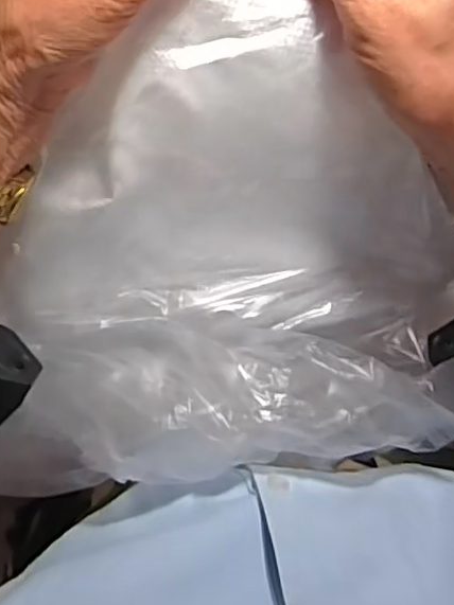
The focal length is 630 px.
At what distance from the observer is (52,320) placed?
317mm

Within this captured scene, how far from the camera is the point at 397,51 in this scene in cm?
21.6

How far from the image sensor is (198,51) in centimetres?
23.1

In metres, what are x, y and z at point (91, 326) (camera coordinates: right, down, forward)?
(-0.068, 0.009, 0.317)

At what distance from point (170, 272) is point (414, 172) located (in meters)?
0.130

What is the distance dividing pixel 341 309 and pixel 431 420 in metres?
0.080

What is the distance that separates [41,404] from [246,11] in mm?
200

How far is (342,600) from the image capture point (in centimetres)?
26.2

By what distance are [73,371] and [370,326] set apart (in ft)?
0.527

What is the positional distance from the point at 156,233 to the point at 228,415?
0.089m

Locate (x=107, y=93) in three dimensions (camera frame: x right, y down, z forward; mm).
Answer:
(-49, -86, 241)

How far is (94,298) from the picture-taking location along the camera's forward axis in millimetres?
317

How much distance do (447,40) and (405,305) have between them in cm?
17.1

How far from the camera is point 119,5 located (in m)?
0.190

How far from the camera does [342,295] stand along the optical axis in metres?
0.351

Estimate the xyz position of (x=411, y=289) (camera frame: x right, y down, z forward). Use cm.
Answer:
(9.8, -1.2, 35.2)

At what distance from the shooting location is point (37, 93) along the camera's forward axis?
217mm

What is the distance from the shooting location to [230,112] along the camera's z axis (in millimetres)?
265
